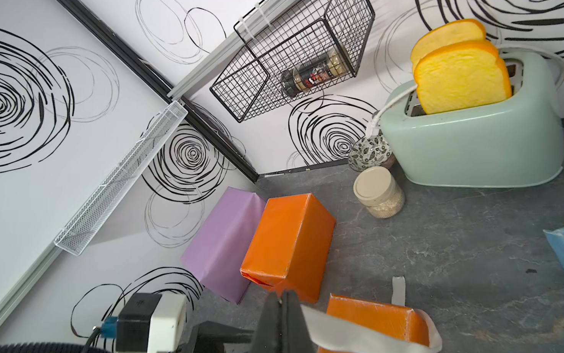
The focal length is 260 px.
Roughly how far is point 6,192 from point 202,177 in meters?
0.481

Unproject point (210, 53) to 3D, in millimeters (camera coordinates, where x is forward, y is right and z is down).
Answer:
(630, -184, -292)

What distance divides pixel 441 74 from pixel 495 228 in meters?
0.240

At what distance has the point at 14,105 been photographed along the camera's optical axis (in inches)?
23.47

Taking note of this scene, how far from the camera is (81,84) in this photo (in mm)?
689

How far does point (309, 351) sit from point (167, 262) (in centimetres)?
85.5

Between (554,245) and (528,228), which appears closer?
(554,245)

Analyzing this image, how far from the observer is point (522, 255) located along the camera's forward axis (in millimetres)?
369

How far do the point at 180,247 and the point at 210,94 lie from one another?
47.3 centimetres

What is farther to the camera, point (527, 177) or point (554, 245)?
point (527, 177)

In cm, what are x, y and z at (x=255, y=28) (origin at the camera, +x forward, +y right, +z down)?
(50.2, -5.5, -28.2)

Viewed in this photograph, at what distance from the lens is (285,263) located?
499mm

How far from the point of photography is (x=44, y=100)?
0.636 meters

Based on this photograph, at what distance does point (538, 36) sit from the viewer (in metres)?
0.380

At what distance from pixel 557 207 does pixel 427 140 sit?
189 millimetres

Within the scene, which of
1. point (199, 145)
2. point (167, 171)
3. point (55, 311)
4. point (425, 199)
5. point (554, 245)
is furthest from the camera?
point (199, 145)

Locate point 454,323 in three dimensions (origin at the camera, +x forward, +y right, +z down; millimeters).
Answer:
(378, 243, 192)

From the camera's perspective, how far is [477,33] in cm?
34.4

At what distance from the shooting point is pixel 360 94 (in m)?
0.595

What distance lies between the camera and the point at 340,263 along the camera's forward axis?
552 mm

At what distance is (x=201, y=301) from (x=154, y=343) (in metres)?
0.633

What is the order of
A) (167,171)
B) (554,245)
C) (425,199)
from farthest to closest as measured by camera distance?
1. (167,171)
2. (425,199)
3. (554,245)

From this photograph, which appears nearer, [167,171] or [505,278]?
[505,278]
